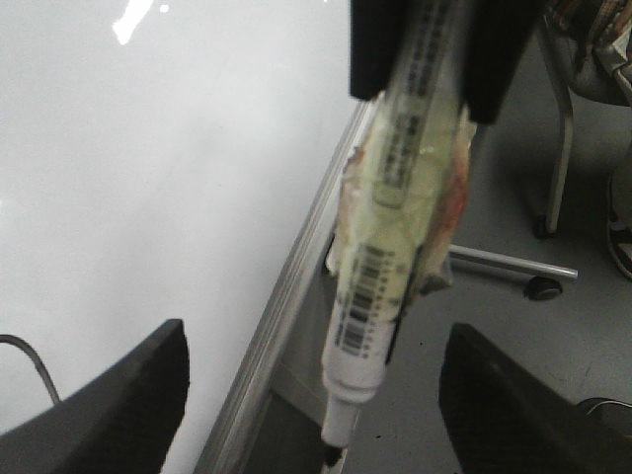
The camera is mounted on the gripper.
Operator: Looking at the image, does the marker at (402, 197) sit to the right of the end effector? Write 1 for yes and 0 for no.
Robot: 1
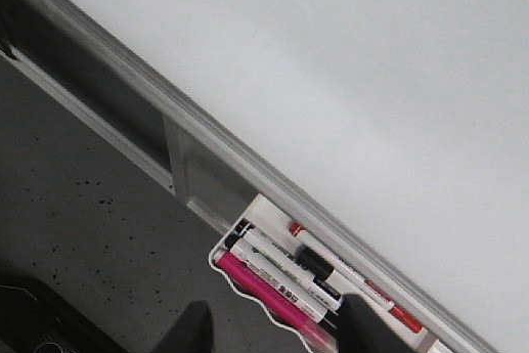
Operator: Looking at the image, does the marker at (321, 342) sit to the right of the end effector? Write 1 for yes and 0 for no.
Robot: 1
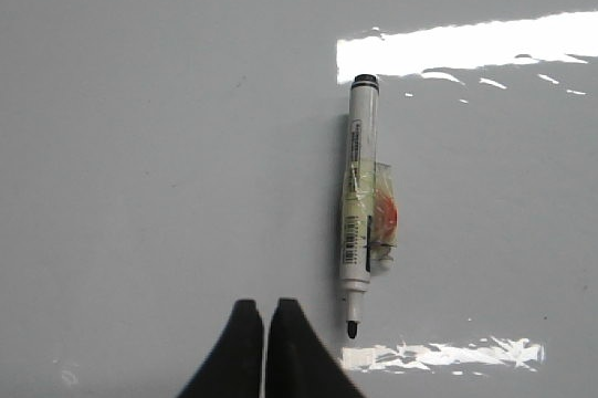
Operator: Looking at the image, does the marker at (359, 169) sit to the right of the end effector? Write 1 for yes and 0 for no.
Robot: 1
